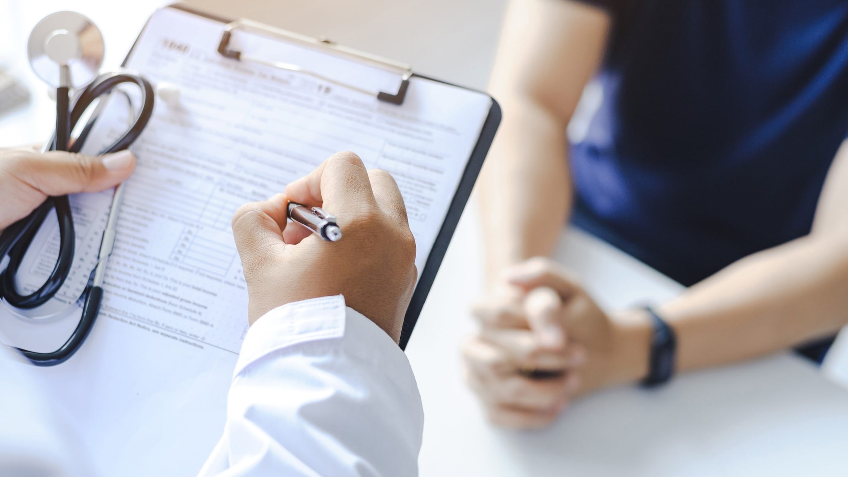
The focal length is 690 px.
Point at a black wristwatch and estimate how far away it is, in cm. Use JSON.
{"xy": [660, 352], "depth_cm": 49.6}
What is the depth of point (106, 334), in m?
0.38
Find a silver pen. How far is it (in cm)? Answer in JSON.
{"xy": [315, 220], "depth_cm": 32.4}
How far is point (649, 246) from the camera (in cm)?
65.5
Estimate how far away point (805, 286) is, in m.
0.53
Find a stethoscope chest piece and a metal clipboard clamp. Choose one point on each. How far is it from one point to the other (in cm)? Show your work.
Stethoscope chest piece: at (66, 50), depth: about 42.1 cm
Metal clipboard clamp: at (321, 46), depth: about 44.1 cm
Offset across the image: about 15.3 cm
Depth offset = 44.1 - 42.1 = 2.0 cm
Straight-line distance = sqrt(offset across the image^2 + depth offset^2) = sqrt(15.3^2 + 2.0^2) = 15.4 cm
